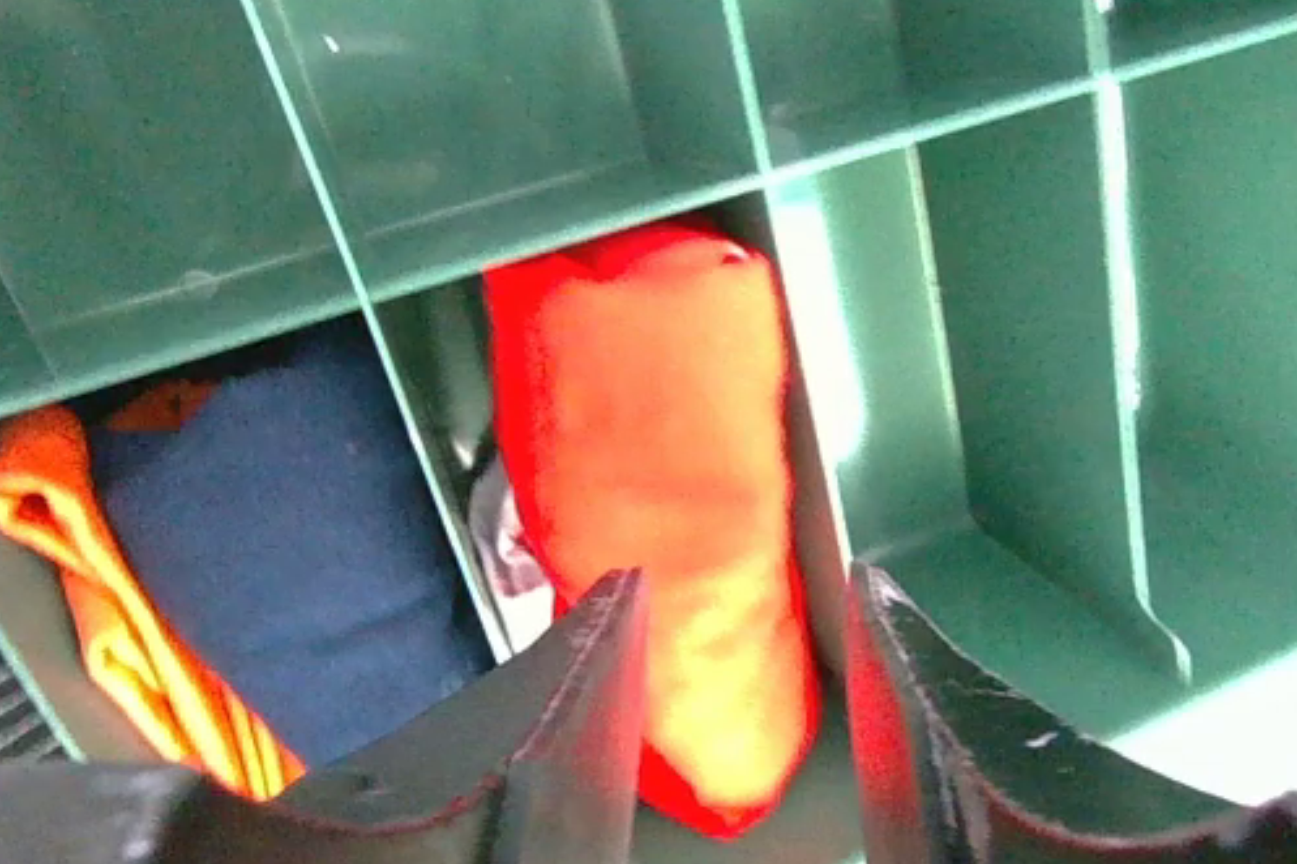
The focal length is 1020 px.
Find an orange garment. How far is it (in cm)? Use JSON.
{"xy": [638, 343], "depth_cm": 14.8}
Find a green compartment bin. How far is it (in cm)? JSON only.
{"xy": [1073, 121], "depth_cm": 17.1}
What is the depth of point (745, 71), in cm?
14.4
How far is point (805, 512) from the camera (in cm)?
17.9
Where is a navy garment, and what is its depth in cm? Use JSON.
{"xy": [272, 525], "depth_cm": 14.7}
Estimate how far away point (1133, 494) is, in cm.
19.4
